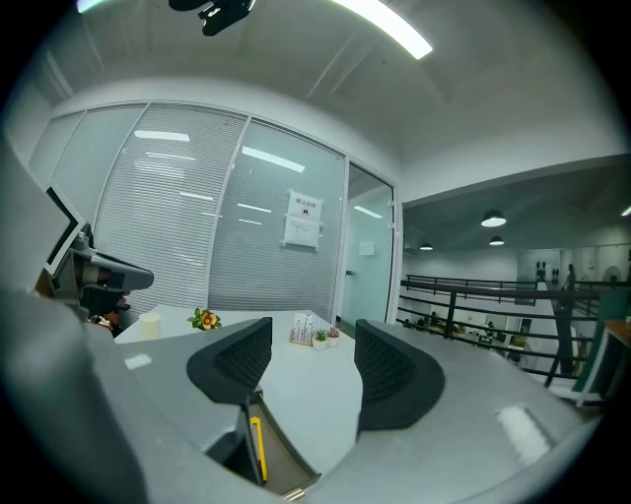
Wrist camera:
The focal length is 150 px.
- distance camera pixel (206, 217)
Measure in m. A rough figure will do.
- Estimated at 0.9 meters.
- Looking at this photo, what's the depth of pixel (320, 271) in m? A rough figure will do.
- Somewhere near 1.3 meters.
- Give the depth of pixel (378, 188) relative to the camera. Measure in m. A rough figure will do.
- 1.8 meters or so.
- Guess how far pixel (312, 274) is from the lens. Measure in m. A rough figure will do.
- Roughly 1.3 meters from the viewpoint.
